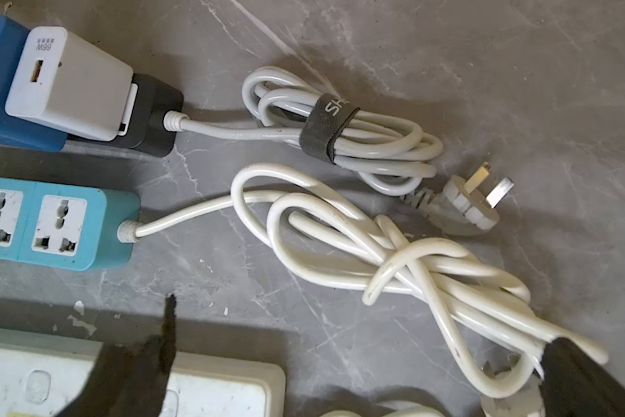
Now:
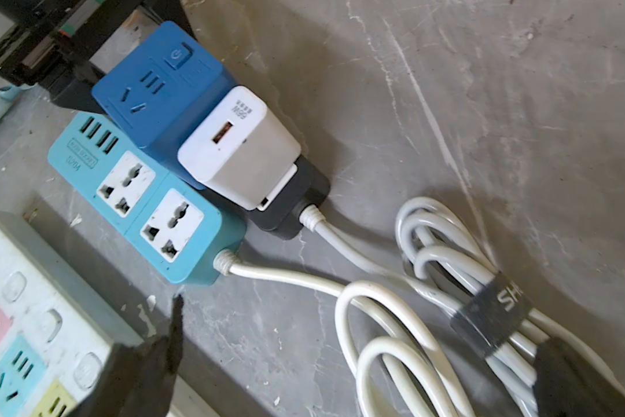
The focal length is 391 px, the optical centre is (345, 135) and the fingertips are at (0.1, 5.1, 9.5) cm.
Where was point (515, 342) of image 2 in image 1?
[347, 135]
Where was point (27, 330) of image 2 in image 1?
out of view
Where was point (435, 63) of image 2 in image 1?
out of view
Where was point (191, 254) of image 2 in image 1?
[90, 237]
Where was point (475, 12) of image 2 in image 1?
out of view
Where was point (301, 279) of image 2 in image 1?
[203, 207]
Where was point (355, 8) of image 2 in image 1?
out of view
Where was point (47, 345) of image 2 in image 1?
out of view
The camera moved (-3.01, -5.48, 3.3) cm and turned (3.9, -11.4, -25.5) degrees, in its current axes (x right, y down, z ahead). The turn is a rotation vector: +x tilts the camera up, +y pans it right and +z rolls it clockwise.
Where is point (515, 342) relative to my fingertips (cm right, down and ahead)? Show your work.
Same point in image 1: (347, 135)
Lens distortion: small, but non-square pixels can throw off triangulation
Estimated depth ≈ 18.2 cm
Right of the camera ≈ 7.9 cm
Down from the camera ≈ 9.0 cm
Offset = (right, down, depth) - fingertips = (7.9, 9.0, 18.2) - (0.1, 5.1, 9.5) = (7.8, 3.9, 8.7) cm
Between the fingers? no
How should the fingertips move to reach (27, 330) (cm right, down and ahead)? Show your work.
Same point in image 1: out of view, so can't triangulate
Estimated depth ≈ 24.7 cm
Right of the camera ≈ -20.2 cm
Down from the camera ≈ 11.5 cm
Offset = (right, down, depth) - fingertips = (-20.2, 11.5, 24.7) - (0.1, 5.1, 9.5) = (-20.3, 6.4, 15.2) cm
Between the fingers? no
